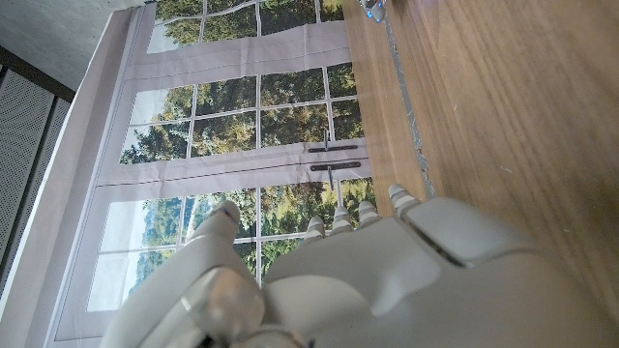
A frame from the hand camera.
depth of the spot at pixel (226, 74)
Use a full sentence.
In this image, the depth of the spot at pixel (226, 74) is roughly 667 mm.

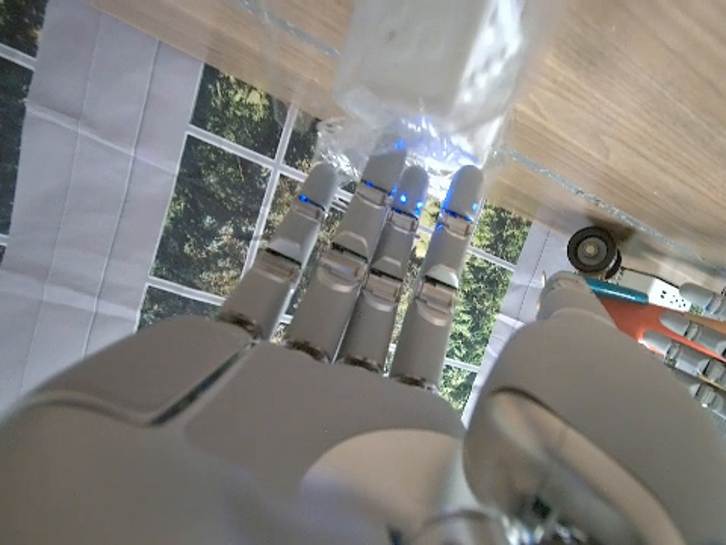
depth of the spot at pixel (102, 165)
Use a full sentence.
In this image, the depth of the spot at pixel (102, 165) is roughly 477 mm.

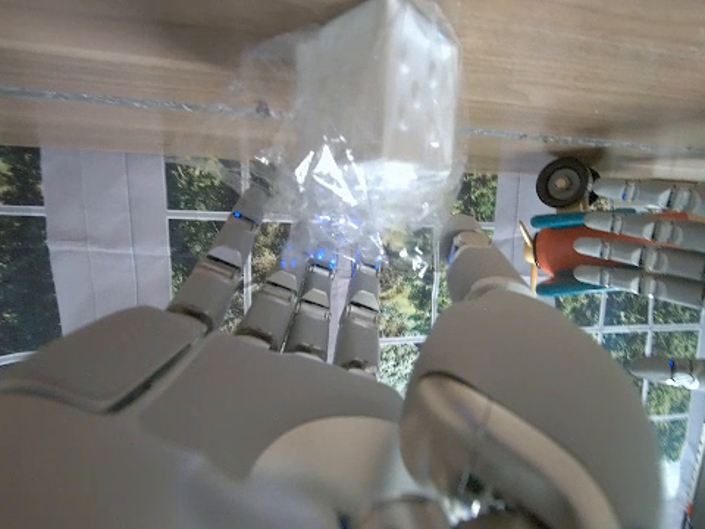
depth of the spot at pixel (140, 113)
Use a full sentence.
In this image, the depth of the spot at pixel (140, 113) is roughly 198 mm.

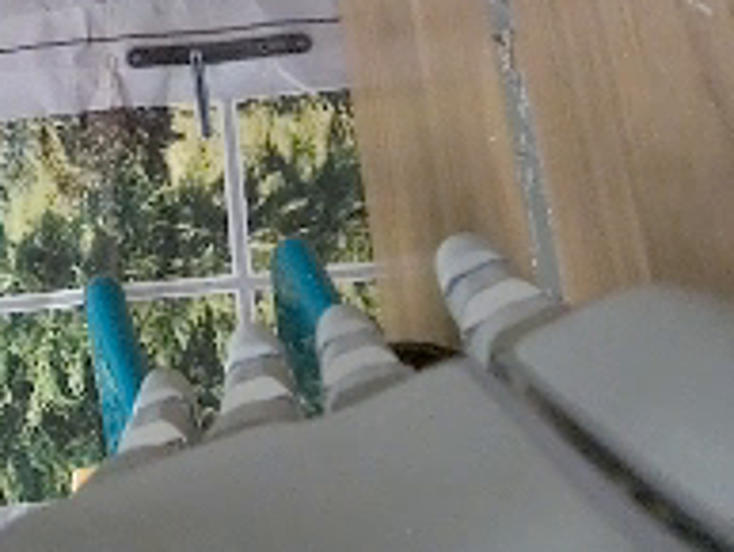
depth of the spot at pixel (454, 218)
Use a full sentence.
In this image, the depth of the spot at pixel (454, 218) is roughly 393 mm.

